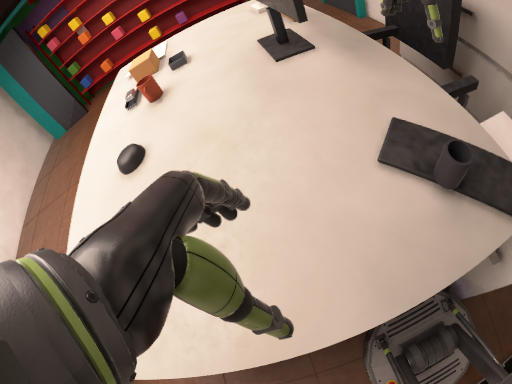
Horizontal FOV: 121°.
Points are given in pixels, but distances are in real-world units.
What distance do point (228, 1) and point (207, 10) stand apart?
17.31 inches

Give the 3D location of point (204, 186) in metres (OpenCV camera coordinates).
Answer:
(-0.032, -0.003, 0.150)

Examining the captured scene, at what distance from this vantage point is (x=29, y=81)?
9.392ft

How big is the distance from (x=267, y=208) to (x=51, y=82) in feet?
16.965

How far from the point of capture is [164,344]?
1.699ft

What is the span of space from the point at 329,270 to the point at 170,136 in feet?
2.607

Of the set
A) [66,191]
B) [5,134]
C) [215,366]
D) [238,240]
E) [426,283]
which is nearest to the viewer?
[426,283]

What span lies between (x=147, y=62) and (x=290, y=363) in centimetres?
200.4

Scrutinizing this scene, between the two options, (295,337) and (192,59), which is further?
(192,59)

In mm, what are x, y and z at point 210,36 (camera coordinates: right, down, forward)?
(-327, -1118, 1468)

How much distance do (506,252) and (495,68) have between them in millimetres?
1201

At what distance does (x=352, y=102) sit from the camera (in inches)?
28.31

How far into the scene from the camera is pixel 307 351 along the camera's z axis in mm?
422

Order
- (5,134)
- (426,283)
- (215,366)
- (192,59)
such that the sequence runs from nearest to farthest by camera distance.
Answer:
1. (426,283)
2. (215,366)
3. (192,59)
4. (5,134)

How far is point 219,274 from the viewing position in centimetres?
9.9

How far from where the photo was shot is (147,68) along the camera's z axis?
1.384m

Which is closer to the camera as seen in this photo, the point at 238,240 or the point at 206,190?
the point at 206,190

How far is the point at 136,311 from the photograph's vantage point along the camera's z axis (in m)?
0.062

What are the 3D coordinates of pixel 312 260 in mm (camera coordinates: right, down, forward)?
(128, 155, 522)

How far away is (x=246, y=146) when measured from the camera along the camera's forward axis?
76.6 cm

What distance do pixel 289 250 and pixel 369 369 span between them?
0.709 meters

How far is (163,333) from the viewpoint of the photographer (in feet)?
1.756

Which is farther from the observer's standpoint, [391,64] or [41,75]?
[41,75]
